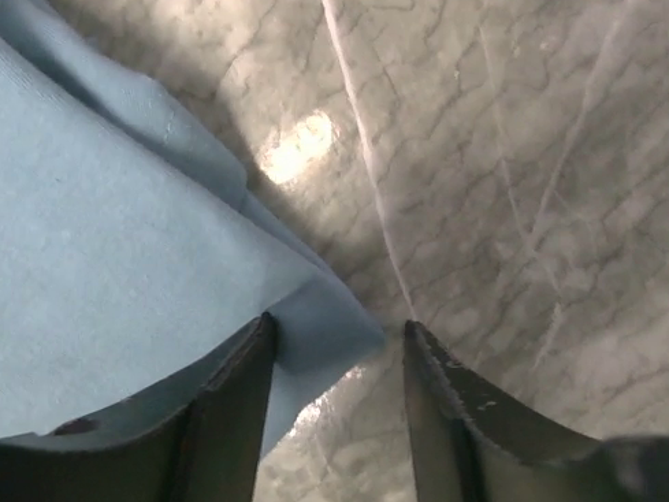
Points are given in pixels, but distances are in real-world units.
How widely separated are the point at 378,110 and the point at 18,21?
0.085 metres

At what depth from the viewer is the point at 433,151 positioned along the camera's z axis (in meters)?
0.138

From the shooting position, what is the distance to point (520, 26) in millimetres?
127

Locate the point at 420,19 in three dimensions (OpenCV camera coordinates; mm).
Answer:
(21, -56, 131)

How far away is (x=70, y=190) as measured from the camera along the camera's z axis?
13.2cm

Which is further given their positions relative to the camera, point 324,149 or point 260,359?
point 324,149

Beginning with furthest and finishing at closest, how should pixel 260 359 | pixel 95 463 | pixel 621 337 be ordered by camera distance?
pixel 621 337, pixel 260 359, pixel 95 463

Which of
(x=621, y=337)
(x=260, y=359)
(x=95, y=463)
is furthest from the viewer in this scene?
(x=621, y=337)

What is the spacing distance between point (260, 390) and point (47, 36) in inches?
3.68

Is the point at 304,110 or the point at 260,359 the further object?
the point at 304,110

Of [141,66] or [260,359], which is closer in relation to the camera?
[260,359]

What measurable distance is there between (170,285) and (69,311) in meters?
0.030

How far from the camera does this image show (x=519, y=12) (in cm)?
12.6

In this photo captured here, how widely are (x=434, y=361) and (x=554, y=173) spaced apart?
0.200 ft

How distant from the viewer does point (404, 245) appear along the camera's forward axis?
146mm

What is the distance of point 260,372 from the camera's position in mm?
118

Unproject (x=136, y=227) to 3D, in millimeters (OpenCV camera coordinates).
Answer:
(-48, -6, 133)

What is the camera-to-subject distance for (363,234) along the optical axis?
14.7cm

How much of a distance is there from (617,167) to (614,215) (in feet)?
0.040

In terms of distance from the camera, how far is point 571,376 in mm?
146

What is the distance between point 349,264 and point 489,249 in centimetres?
3.8

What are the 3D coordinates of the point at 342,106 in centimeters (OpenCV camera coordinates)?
(0.2, -3.7, 14.0)

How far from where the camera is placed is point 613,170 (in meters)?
0.130
